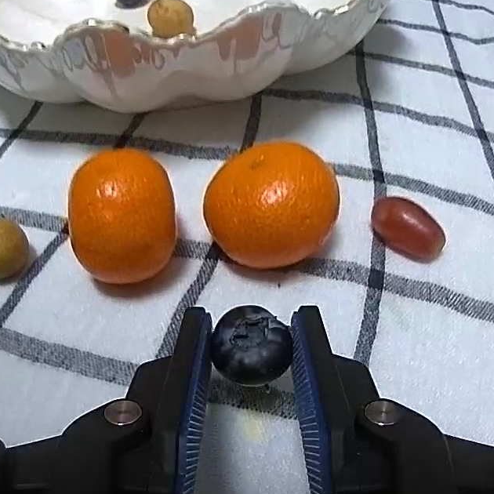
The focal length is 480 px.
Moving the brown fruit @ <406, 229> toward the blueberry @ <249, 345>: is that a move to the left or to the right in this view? left
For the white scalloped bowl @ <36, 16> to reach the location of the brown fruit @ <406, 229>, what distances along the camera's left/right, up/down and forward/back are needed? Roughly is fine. 0.21 m to the right, then 0.13 m down, then 0.13 m back
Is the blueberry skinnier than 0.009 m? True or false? false
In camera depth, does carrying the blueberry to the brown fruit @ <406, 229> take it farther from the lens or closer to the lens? farther
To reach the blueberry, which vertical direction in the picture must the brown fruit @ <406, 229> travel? down
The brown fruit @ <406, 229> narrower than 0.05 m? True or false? true
